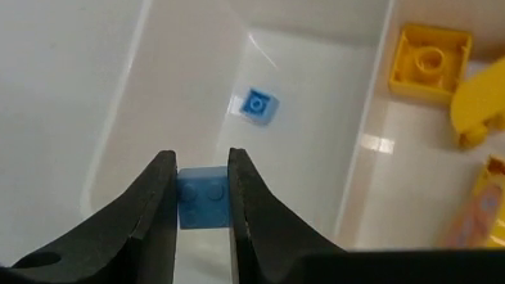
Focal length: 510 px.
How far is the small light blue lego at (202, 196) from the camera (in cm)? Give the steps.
Actual size ≈ 1.7 cm
Opposite edges: (201, 167), (204, 228)
Apparent size = sqrt((204 - 201)^2 + (228 - 167)^2) = 61 px
Depth = focal length * actual size / apparent size = 510 * 1.7 / 61 = 14.2 cm
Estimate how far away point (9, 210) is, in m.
0.351
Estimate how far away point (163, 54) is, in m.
0.246
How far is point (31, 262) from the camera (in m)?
0.072
